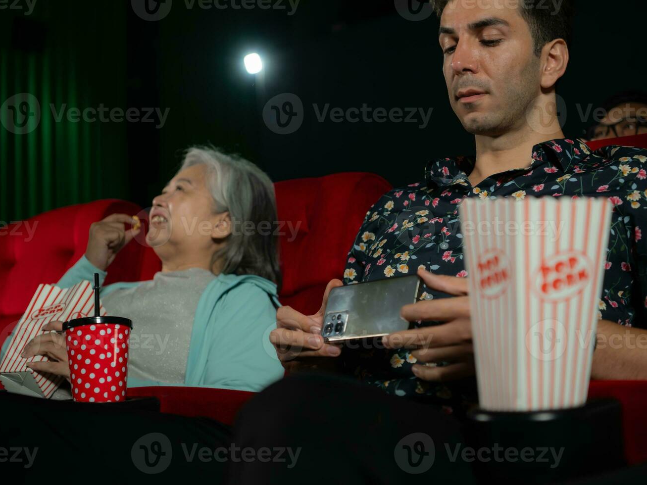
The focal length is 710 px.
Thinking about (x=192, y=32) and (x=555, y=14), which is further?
(x=192, y=32)

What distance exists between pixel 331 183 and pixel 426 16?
71cm

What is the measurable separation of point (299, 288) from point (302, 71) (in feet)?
3.00

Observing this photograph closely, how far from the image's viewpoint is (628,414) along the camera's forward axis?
65 centimetres

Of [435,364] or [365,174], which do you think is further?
[365,174]

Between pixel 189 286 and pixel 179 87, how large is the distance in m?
1.29

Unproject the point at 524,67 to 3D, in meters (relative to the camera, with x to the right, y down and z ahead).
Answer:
(0.34, -0.30, 1.21)

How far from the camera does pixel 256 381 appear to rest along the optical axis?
147cm

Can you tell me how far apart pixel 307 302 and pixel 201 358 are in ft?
0.93

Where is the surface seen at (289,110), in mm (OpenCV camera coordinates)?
(-115, -444, 2382)

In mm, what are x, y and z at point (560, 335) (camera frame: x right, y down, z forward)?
(181, 71, 543)

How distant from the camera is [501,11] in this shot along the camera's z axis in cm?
120

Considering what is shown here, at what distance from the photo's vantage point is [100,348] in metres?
1.01

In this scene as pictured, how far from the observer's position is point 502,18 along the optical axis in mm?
1194

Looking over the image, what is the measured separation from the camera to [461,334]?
75cm

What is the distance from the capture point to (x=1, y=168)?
116 inches

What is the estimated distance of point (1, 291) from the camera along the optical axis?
2.29m

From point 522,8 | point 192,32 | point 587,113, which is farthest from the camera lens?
point 192,32

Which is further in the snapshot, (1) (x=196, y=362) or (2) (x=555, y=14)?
(1) (x=196, y=362)

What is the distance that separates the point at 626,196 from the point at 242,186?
109cm

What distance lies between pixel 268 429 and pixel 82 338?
1.58ft

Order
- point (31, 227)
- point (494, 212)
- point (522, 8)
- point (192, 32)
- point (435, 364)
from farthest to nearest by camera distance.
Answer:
point (192, 32) > point (31, 227) > point (522, 8) > point (435, 364) > point (494, 212)

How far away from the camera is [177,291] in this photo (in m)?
1.74
